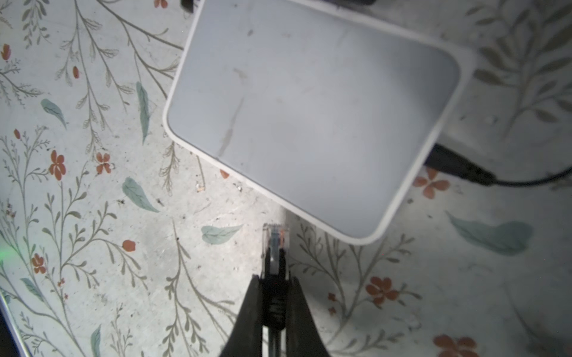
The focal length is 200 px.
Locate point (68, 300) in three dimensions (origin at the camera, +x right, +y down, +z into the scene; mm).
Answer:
(-155, 89, 150)

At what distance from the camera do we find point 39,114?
0.149 metres

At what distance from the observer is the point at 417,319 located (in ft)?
0.287

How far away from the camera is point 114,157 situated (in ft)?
0.429

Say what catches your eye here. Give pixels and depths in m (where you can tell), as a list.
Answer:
- switch [309, 117]: 0.080 m
- power lead [458, 168]: 0.080 m
- plug [274, 239]

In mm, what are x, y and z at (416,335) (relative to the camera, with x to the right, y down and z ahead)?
(62, 66, 88)

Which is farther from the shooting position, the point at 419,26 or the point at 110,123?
the point at 110,123

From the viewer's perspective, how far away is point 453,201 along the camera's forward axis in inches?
3.23

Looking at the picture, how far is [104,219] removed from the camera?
0.136m

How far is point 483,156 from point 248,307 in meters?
0.105

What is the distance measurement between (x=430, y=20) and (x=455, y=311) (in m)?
0.113

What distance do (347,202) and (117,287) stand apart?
159mm

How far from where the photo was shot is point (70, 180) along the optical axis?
143mm

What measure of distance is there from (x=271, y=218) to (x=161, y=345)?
109mm

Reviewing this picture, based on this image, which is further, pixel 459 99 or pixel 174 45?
pixel 174 45

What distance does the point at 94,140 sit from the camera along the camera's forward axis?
135 millimetres

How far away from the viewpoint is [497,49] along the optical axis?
7.6 centimetres
